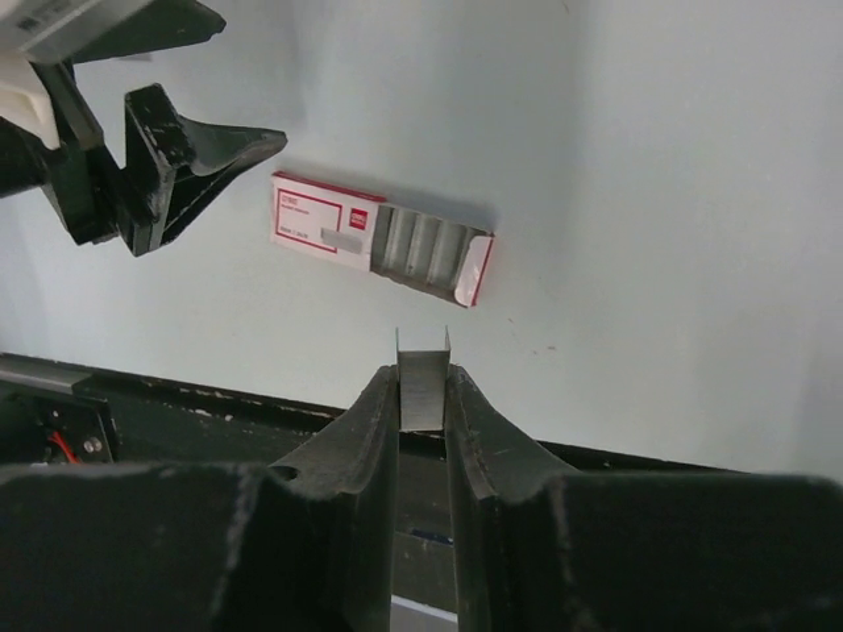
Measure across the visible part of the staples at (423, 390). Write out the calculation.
Physical size ≈ 2.3 cm
Edges: (423, 350), (423, 432)
Size in the image = 432 − 350 = 82 px
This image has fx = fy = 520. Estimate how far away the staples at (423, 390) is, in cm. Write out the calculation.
Depth = focal length × physical size ÷ size in the image = 520 × 2.3 ÷ 82 = 14.6 cm
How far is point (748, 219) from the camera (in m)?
0.210
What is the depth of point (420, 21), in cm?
23.5
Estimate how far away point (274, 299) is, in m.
0.324
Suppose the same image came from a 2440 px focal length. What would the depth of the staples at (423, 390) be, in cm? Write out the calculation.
Depth = focal length × physical size ÷ size in the image = 2440 × 2.3 ÷ 82 = 68.4 cm
